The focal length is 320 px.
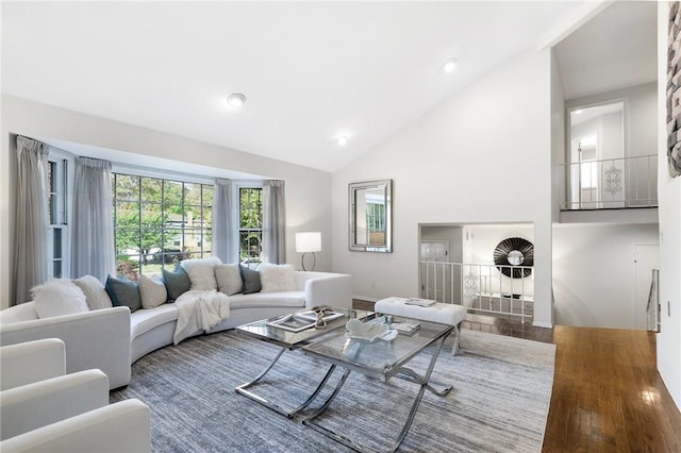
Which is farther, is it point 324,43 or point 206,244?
point 206,244

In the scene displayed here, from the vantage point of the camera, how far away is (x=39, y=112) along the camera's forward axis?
9.64ft

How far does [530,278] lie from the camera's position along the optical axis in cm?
743

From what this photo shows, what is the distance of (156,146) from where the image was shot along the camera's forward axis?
12.5 ft

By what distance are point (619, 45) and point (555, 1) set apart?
204 cm

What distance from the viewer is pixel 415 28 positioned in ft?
11.2

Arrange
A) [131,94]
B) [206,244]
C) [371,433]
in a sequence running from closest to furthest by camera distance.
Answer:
[371,433] → [131,94] → [206,244]

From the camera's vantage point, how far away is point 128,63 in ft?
9.25

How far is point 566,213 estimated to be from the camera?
16.8 feet

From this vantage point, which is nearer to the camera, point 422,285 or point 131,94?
point 131,94

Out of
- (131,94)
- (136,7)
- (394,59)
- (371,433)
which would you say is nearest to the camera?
(371,433)

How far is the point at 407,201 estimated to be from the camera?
536 cm

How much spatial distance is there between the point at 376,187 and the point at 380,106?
4.78 ft

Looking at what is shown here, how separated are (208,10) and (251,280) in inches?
122

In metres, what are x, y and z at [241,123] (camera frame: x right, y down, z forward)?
(-1.29, -1.33, 4.13)

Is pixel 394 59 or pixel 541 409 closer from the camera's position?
pixel 541 409

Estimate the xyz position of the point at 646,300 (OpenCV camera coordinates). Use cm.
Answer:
(532, 129, 556)

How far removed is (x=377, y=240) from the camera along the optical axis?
5.64 m

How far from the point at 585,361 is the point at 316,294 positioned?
113 inches

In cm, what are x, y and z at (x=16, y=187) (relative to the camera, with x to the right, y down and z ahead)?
(-289, -35, 285)

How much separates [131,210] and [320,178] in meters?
3.08

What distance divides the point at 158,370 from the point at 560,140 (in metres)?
6.37

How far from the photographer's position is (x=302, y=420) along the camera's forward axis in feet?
6.84
